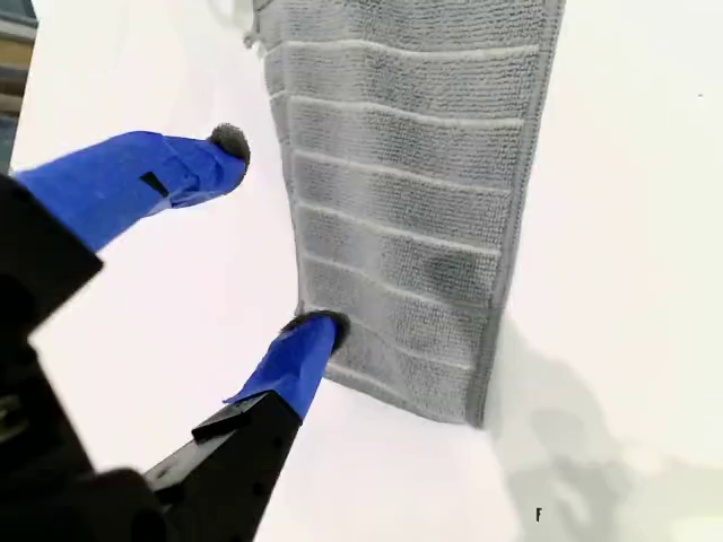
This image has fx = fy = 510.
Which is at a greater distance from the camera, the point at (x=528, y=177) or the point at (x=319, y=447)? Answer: point at (x=319, y=447)
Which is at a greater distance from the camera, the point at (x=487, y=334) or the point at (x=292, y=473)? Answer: point at (x=292, y=473)
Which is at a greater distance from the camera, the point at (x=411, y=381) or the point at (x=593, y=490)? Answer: point at (x=411, y=381)
